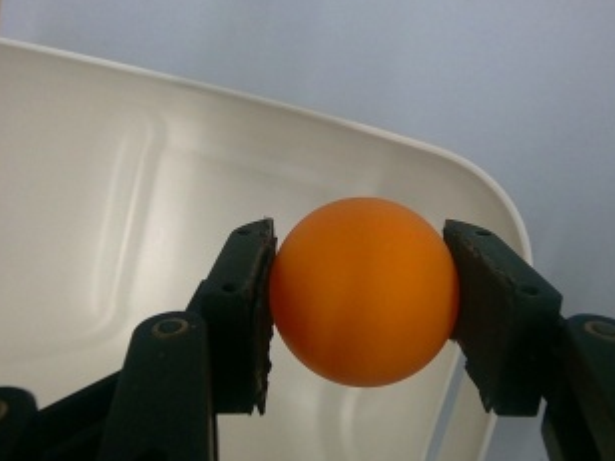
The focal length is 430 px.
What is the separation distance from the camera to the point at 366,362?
0.081 metres

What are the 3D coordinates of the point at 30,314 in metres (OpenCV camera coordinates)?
(-0.177, 0.054, 0.283)

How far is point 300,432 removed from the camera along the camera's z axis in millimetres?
296

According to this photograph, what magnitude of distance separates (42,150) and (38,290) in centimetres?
9.1

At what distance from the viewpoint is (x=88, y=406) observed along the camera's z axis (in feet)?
0.213

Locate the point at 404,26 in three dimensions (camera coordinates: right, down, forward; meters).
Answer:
(0.058, -0.123, 0.257)

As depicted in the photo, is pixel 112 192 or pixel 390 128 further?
pixel 112 192

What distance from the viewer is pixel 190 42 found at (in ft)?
0.965

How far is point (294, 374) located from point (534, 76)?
0.776 feet

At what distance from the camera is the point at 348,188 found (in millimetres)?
273

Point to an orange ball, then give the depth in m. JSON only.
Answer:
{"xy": [364, 290], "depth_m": 0.080}

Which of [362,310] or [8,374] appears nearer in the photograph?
[362,310]

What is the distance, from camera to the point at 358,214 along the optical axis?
89 mm

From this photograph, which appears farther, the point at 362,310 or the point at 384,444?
the point at 384,444

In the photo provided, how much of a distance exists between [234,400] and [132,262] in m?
0.264

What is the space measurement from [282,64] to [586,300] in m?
0.233

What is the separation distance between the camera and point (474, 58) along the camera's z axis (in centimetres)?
24.8

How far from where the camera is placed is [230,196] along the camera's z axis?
295mm
